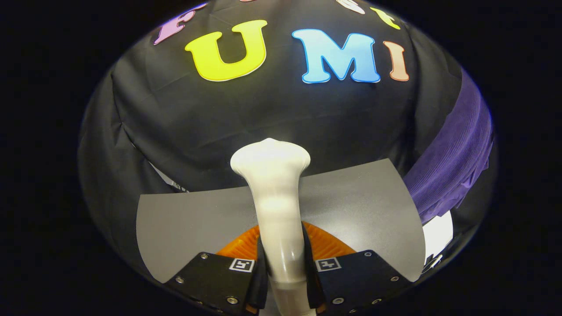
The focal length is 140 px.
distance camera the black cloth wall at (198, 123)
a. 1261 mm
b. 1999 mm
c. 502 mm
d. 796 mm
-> c
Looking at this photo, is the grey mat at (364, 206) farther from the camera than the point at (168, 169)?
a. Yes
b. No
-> b
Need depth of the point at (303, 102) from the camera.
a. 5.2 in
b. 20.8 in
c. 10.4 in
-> b
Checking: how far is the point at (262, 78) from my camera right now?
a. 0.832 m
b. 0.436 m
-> b
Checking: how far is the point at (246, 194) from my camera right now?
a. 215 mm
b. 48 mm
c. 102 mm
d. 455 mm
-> a
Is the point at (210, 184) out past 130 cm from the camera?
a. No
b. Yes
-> a
